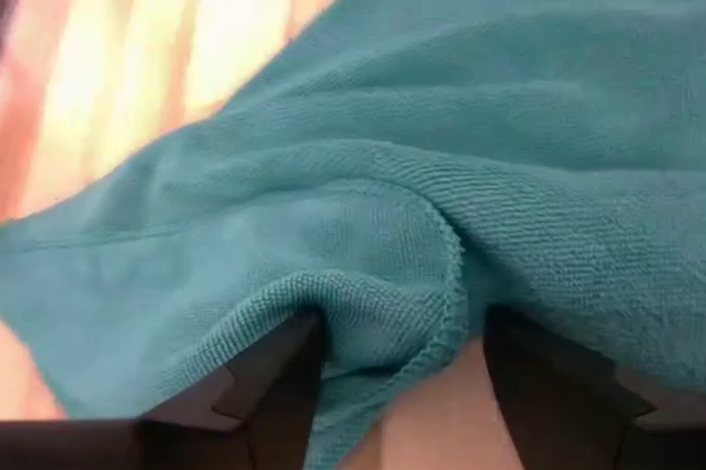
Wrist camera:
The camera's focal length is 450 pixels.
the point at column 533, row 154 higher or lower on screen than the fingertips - higher
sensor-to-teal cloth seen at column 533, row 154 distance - 113 millimetres
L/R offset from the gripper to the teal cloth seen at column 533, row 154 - right 31 millimetres
